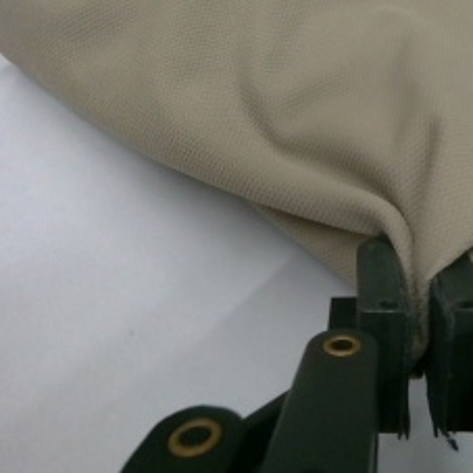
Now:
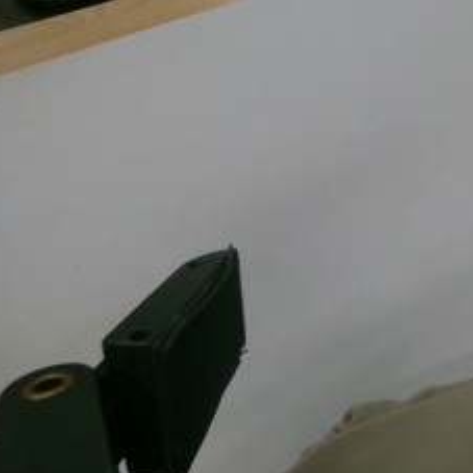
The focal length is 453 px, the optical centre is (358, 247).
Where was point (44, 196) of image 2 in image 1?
out of view
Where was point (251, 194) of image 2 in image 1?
out of view
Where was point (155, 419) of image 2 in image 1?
on the gripper
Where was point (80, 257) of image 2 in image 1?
out of view
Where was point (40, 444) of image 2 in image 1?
on the gripper
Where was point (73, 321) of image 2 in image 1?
out of view
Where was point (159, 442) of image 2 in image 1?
on the gripper
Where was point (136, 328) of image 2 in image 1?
on the gripper
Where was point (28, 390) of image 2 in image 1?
on the gripper
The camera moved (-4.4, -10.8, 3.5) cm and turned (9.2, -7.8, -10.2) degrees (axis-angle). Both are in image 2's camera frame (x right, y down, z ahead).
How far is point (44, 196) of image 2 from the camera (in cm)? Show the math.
Same point in image 1: out of view, so can't triangulate
Depth by eye ≈ 20.2 cm
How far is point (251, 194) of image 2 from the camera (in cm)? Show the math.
Same point in image 1: out of view, so can't triangulate
Depth by eye ≈ 20.2 cm
